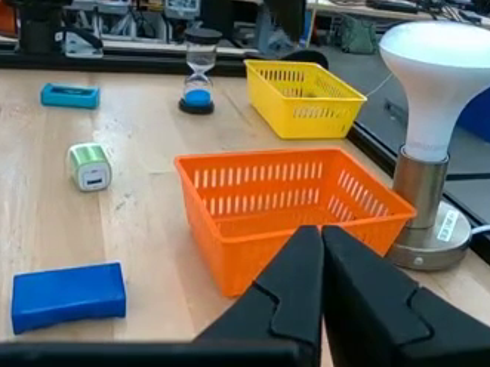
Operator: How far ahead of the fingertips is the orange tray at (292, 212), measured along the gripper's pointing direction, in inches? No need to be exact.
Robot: About 11 inches.
